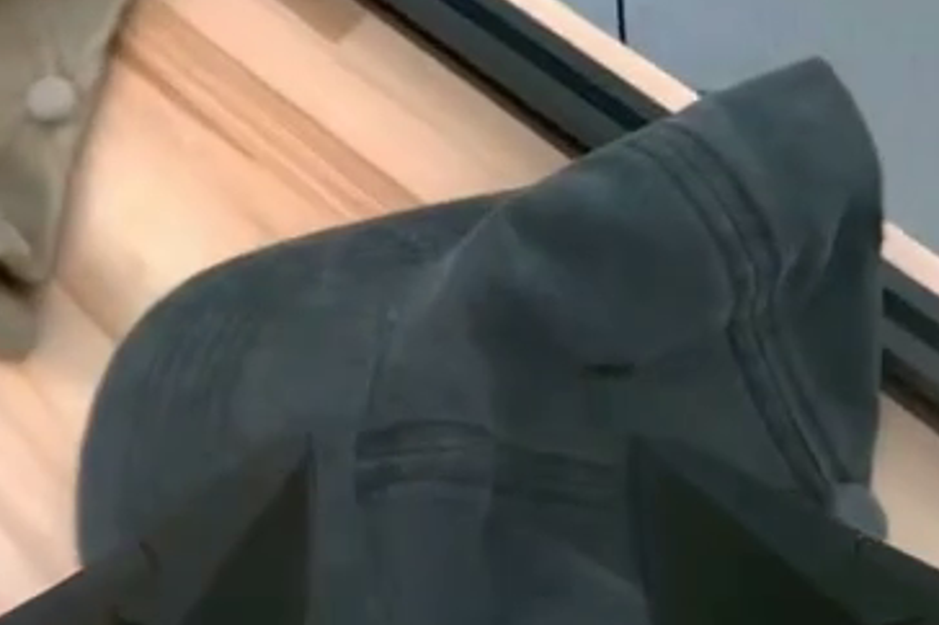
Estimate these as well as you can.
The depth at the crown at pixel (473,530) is 17.0 cm.
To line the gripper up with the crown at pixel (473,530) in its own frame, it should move 0.4 cm to the right and 4.4 cm down.
